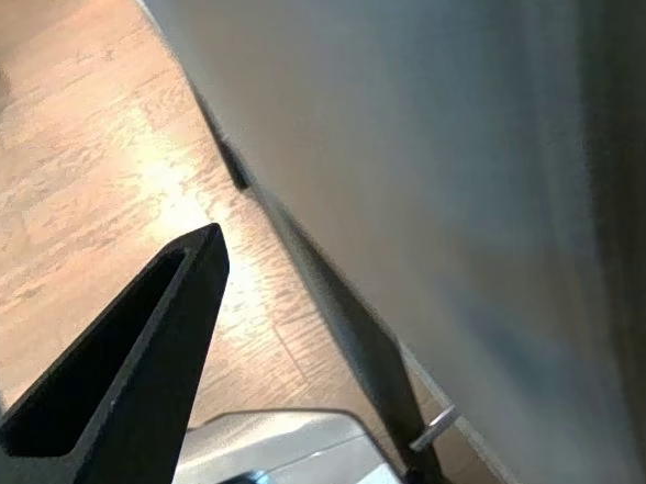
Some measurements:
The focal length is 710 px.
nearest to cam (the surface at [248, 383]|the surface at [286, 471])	The surface at [286, 471].
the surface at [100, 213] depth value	1.41 m.
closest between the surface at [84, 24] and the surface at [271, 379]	The surface at [271, 379].
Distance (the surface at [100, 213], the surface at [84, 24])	0.84 m.
